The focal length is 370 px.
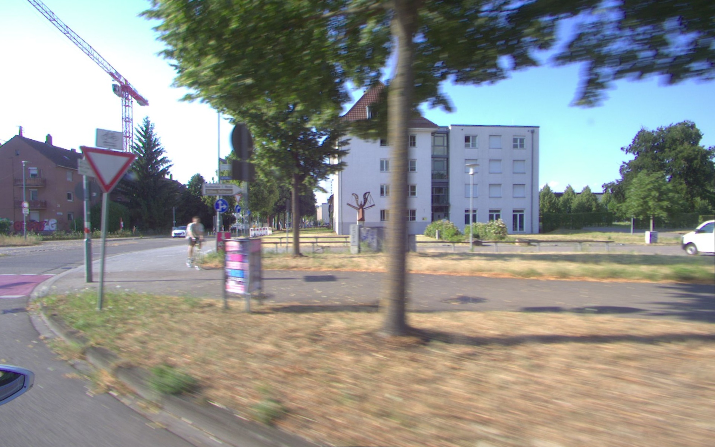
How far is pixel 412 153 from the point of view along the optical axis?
4.58m

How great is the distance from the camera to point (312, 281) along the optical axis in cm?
939

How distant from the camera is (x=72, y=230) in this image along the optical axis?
42.1 metres

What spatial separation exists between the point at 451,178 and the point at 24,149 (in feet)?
183

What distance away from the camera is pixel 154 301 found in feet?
22.6

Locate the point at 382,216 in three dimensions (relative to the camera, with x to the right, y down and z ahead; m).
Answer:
(2.83, -1.50, 41.78)

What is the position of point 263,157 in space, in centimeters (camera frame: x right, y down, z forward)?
(-356, -264, 1374)

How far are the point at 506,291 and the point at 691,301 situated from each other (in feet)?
10.0

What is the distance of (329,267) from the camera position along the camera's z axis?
38.7 feet

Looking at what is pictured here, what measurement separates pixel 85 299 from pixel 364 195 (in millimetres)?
31849

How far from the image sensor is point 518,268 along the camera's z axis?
9.95m

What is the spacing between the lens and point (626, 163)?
63653 mm

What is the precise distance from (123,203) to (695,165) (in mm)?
86998

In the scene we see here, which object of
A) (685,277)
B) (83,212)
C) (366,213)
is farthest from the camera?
(83,212)

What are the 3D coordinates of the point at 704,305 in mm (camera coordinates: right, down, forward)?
(5869, 1218, 6198)

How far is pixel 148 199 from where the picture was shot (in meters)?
59.7

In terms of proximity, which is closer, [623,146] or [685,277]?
[685,277]

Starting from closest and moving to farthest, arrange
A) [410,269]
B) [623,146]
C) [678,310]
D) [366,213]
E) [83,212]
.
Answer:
1. [410,269]
2. [678,310]
3. [366,213]
4. [83,212]
5. [623,146]

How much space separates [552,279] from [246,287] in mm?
7420

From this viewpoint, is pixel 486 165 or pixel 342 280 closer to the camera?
pixel 342 280

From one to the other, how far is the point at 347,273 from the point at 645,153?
71.7 meters

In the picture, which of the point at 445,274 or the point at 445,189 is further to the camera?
the point at 445,189

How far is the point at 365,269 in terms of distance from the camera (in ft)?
37.0
